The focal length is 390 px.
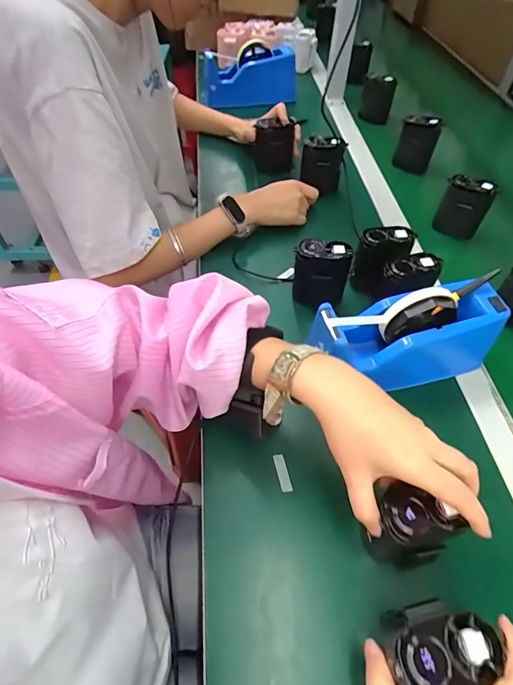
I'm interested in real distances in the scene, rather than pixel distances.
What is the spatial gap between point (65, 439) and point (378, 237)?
41.0 centimetres

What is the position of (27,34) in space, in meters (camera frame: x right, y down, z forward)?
(-0.223, -0.300, 0.383)

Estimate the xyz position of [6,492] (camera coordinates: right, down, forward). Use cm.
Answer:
(-13.8, 8.3, 21.8)

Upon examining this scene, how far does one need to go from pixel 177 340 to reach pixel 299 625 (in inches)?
9.95

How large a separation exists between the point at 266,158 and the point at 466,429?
566 mm

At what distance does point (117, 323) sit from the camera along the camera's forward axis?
319 millimetres

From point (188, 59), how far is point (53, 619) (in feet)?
5.561

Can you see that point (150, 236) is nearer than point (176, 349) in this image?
No

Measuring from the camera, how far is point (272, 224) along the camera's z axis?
605 millimetres

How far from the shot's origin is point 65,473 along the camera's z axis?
274 millimetres

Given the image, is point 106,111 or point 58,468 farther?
point 106,111

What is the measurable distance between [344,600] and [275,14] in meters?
1.321

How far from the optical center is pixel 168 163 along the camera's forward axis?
0.743 meters

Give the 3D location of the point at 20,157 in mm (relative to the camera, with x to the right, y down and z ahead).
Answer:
(-301, -236, 502)

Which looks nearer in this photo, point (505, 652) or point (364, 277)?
point (505, 652)

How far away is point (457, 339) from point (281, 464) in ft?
0.730

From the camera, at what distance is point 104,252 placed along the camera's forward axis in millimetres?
493

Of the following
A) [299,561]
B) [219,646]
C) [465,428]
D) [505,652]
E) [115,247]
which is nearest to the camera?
[505,652]

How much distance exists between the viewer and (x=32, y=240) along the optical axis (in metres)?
1.378

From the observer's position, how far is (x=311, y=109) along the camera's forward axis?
94.7cm

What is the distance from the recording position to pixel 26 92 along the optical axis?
0.423 m

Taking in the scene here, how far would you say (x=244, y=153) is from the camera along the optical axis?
728 millimetres

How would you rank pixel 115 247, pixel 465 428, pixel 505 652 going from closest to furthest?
pixel 505 652
pixel 465 428
pixel 115 247
